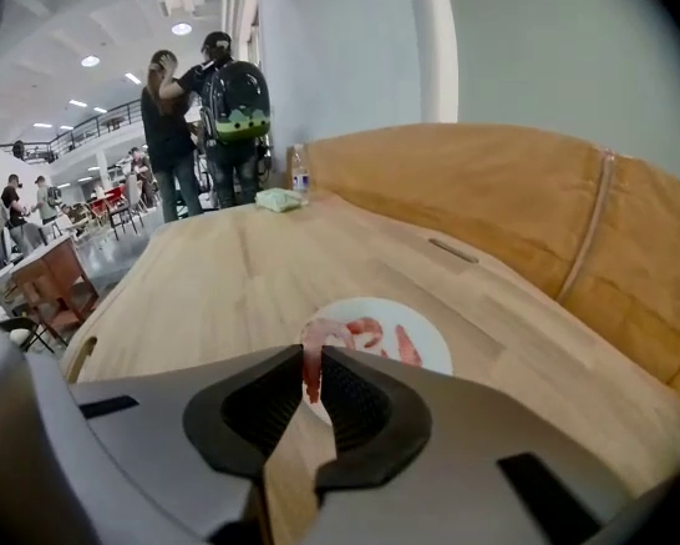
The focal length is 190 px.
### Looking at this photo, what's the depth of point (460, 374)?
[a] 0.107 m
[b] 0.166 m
b

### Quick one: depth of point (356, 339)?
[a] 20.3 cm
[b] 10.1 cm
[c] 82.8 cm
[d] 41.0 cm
a

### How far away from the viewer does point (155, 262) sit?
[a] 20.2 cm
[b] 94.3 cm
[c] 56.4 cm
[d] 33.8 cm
d

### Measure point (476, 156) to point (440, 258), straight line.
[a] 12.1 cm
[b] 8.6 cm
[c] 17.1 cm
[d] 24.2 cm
d

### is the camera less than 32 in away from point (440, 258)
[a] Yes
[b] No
a

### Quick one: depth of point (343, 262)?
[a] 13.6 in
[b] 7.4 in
a

